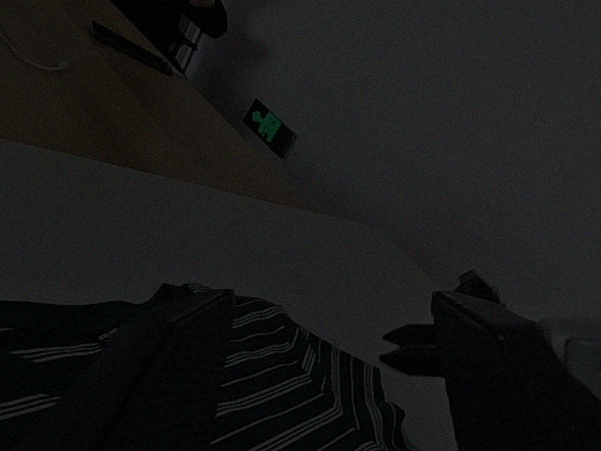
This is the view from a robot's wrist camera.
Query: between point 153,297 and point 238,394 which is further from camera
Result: point 153,297
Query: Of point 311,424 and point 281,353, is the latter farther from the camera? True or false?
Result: true
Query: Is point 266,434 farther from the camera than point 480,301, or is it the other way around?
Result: point 266,434
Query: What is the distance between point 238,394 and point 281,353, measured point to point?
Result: roughly 70 mm
